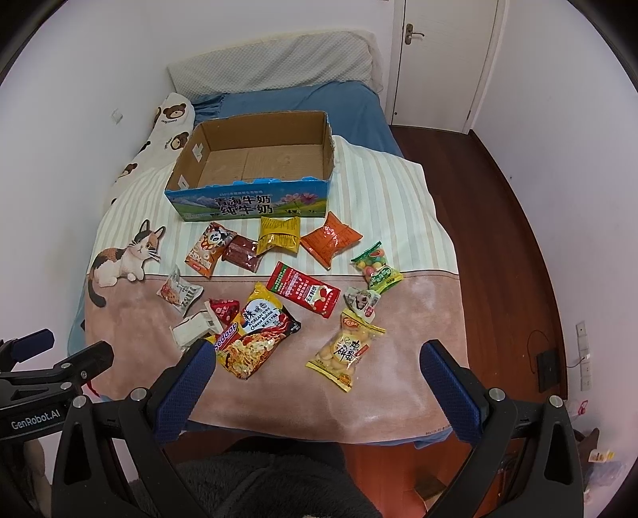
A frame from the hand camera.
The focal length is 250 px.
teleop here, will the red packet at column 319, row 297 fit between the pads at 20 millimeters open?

No

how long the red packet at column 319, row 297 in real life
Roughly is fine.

138 millimeters

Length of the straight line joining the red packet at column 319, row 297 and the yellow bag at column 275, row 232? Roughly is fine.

155 millimeters

